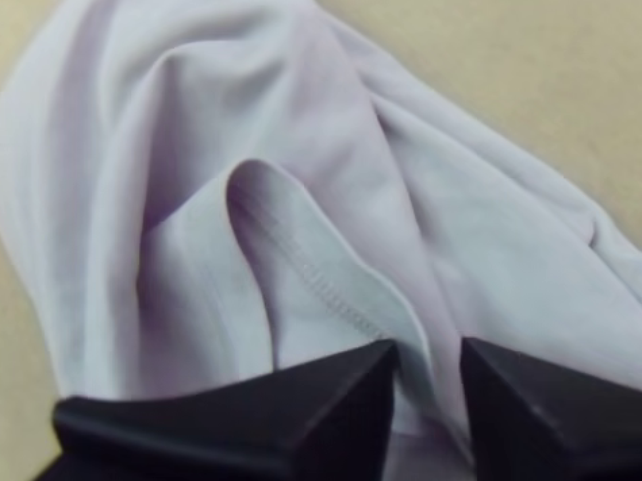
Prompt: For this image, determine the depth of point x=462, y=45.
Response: 7.1 in

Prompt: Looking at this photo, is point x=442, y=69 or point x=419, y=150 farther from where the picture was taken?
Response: Point x=442, y=69

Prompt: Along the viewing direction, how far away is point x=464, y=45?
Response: 7.1 in

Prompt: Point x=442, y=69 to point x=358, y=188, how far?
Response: 3.2 in

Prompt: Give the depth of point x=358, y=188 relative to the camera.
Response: 5.3 in

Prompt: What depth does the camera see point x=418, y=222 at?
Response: 5.4 in

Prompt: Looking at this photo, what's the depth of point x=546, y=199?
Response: 5.3 in

